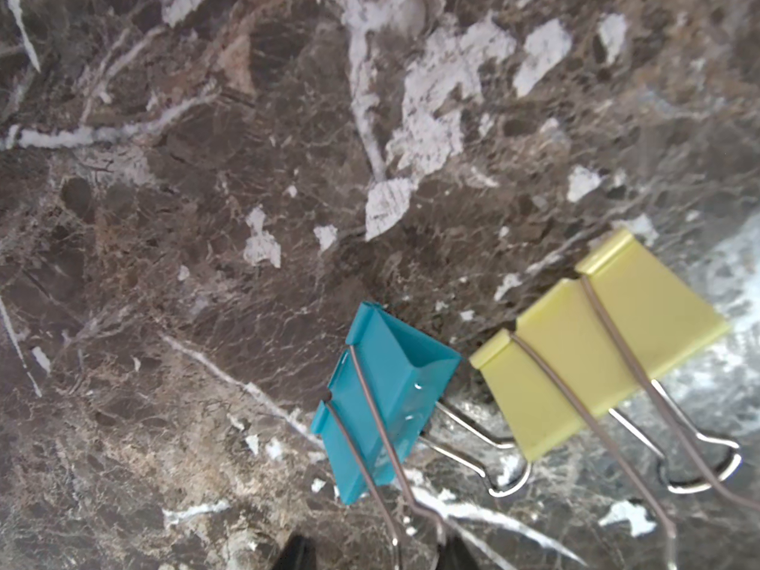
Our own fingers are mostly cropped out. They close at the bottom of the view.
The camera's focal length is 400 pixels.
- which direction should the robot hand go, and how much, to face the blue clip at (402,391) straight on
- 0.7 cm right, 2.6 cm up
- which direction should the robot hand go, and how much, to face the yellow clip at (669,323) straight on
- 6.4 cm right, 4.9 cm up
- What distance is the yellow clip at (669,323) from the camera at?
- approximately 8.8 cm
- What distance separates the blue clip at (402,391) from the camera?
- approximately 10.7 cm
